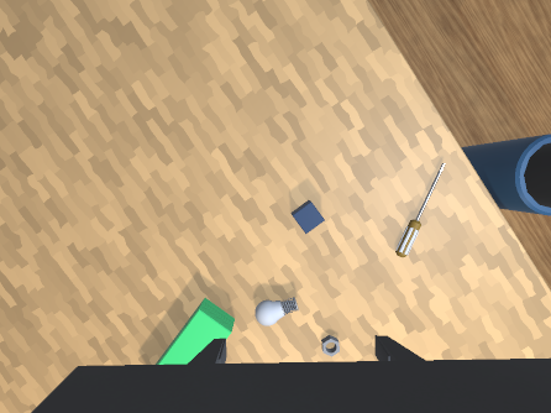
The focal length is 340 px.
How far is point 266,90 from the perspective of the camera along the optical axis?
386 mm

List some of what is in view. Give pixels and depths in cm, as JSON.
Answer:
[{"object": "screwdriver", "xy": [415, 224], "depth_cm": 39.0}, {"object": "nut", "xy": [334, 349], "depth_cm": 40.9}, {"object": "block", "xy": [308, 217], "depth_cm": 37.4}, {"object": "bulb", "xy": [274, 310], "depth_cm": 38.3}]

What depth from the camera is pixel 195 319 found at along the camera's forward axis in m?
0.369

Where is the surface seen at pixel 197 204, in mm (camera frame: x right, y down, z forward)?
(-91, -2, 396)

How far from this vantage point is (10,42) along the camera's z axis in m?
0.376

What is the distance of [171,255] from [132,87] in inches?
7.69

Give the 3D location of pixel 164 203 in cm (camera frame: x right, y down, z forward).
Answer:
(-12.8, -0.4, 39.5)

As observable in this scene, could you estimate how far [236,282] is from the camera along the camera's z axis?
40.5 cm

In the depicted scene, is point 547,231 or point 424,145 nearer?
point 424,145

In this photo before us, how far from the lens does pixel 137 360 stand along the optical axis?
0.411m

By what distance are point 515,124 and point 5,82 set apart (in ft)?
4.203

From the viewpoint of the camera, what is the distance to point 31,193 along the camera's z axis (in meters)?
0.391

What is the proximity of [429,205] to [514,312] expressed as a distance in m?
0.164

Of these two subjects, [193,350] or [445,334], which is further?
[445,334]

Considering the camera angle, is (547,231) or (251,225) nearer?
(251,225)

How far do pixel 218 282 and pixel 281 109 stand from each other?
21.3 cm

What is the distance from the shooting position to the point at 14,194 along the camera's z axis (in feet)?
1.282

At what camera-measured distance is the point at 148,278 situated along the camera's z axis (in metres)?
0.402
